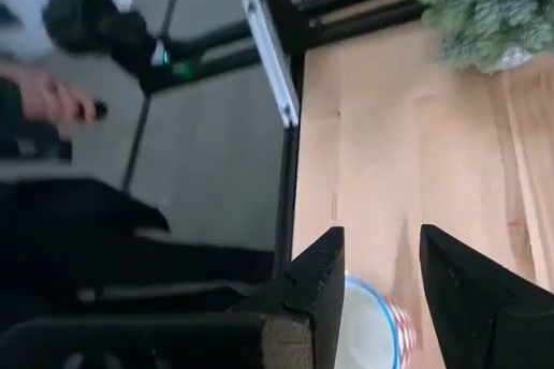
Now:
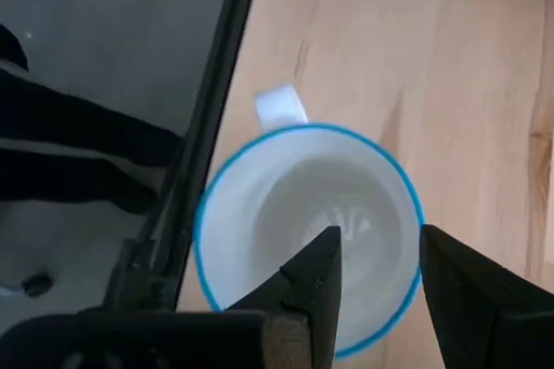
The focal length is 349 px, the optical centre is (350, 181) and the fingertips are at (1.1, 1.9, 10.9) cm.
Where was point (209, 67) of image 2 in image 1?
[279, 213]
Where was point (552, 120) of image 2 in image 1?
[522, 208]
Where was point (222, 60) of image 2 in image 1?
[286, 206]
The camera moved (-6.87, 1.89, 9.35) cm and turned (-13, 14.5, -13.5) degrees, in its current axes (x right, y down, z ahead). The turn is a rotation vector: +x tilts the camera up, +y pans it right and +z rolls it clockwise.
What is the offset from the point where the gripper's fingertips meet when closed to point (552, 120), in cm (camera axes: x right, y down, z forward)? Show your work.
Match in image 1: (522, 208)
Lens distortion: small
With the camera's turn undone = (522, 208) rotated by (13, -14.5, 13.5) degrees = (422, 156)
Disparity in x = 422 - 552 = -130 px
Pixels from centre = 422 - 350 = 72 px
Depth = (focal length * move right - pixels from centre * move ahead) / disparity = (349 * (-6.87) - 72 * 9.35) / (-130) = (-2397.63 - 673.2) / (-130) = -3070.83 / (-130) = 23.6 cm
Right of the camera = (x - centre x) * depth / focal length = (552 - 350) * 23.6 / 349 = 13.7 cm
Down from the camera = (y - centre y) * depth / focal length = (120 - 181) * 23.6 / 349 = -4.1 cm
Offset = (right, down, depth) - fingertips = (13.7, -4.1, 23.6) - (1.1, 1.9, 10.9) = (12.6, -6.0, 12.7) cm
Between the fingers? no
